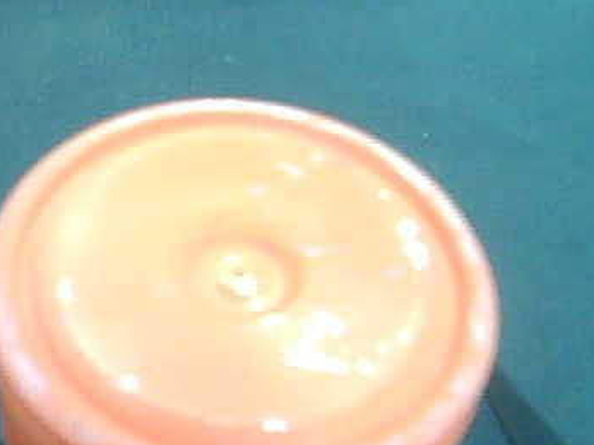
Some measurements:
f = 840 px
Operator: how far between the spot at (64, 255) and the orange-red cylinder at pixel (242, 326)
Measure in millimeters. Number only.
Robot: 20
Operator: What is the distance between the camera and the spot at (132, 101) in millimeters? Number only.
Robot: 629
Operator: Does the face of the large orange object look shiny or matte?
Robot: Shiny
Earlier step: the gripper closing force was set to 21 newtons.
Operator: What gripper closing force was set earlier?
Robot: 21 newtons
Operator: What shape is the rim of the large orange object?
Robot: The rim is round, appearing as an oval because of the camera angle.
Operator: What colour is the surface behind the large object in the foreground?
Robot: Teal (blue-green)
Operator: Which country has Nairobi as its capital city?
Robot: Nairobi is the capital of Kenya.
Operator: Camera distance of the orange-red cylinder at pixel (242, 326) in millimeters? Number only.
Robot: 84
